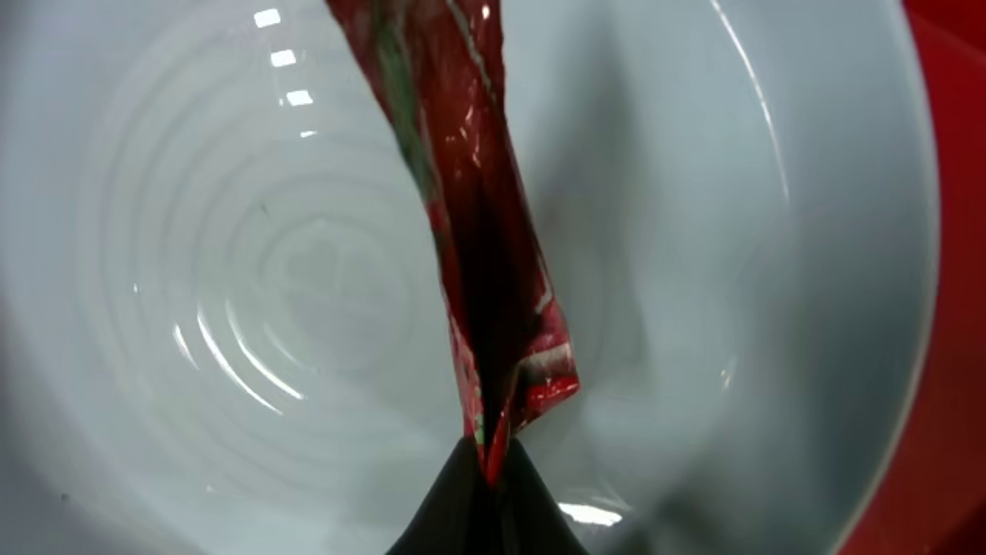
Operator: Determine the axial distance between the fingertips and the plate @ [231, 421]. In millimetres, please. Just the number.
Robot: 10
